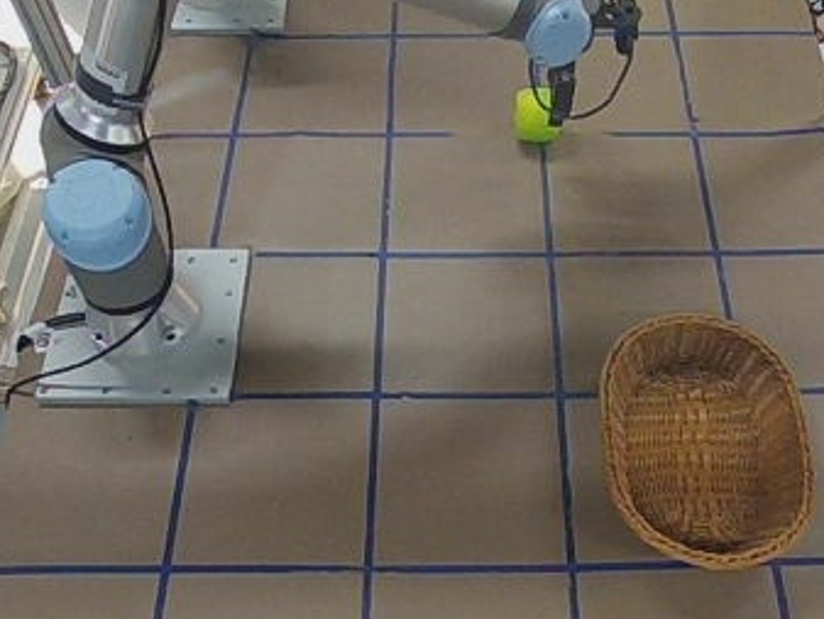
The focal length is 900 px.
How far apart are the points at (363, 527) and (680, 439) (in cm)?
40.7
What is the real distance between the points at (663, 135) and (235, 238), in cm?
67.8
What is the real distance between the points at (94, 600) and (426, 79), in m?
0.97
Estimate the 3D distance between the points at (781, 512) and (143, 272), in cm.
80.4
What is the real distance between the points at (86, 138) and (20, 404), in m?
0.35
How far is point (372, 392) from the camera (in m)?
1.18
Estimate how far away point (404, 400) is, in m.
1.18
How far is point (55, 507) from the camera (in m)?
1.10
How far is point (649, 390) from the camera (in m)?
1.16
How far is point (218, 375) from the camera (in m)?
1.18
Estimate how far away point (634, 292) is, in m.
1.26
